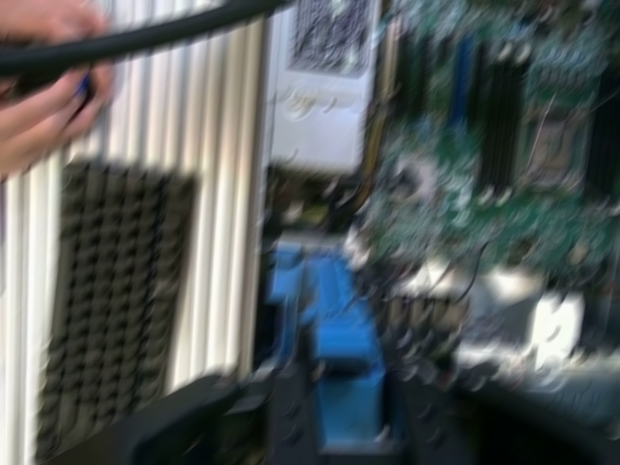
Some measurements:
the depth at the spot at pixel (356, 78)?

Roughly 25.6 centimetres

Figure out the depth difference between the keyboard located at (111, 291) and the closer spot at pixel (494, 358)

Roughly 9.0 centimetres

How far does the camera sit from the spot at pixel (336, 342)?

Roughly 11.6 centimetres

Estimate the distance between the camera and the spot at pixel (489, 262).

Roughly 43.5 centimetres

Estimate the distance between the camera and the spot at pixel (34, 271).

Roughly 41.6 centimetres

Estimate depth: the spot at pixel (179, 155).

Roughly 41.6 centimetres

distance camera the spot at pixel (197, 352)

Roughly 43.5 centimetres

